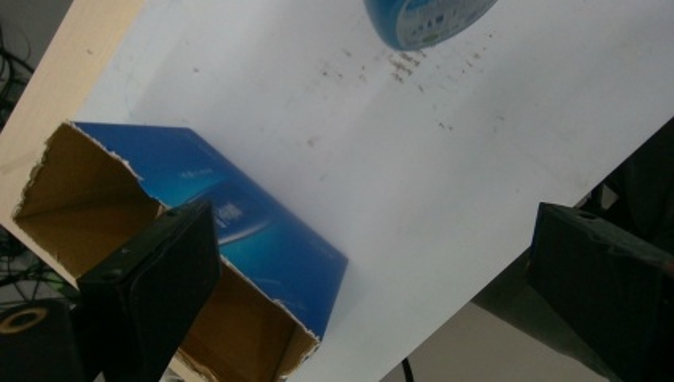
The estimated depth of the spot at column 463, row 102 from the camera is 14 inches.
From the lens, the spot at column 77, row 223 is about 12 inches away.
The estimated distance from the spot at column 463, row 102 to the spot at column 77, row 223 is 15 inches.
